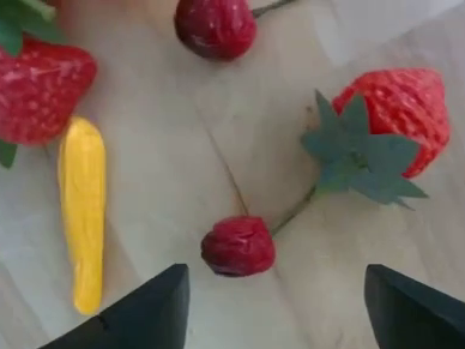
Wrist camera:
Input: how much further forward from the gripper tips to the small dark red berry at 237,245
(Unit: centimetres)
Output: 1.0
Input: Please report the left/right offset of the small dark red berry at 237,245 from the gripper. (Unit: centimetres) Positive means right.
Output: -1.5
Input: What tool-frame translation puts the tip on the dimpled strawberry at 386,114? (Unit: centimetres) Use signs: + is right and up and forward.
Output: +2.2, +4.5, +0.2
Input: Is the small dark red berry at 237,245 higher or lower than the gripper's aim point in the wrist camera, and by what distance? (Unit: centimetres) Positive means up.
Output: +0.7
